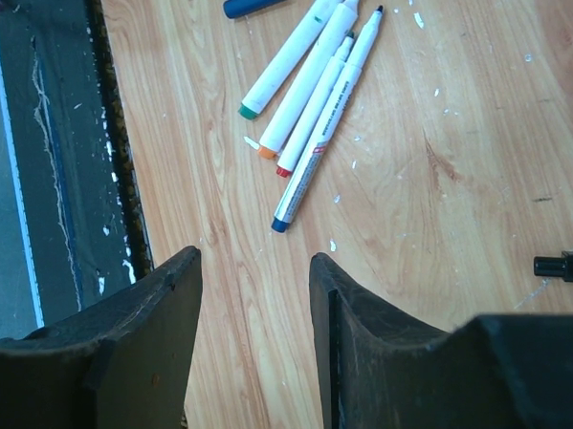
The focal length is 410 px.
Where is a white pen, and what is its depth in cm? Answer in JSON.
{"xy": [351, 71], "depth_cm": 21.5}
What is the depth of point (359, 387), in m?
0.070
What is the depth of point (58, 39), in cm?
33.9
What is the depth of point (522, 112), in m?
0.186
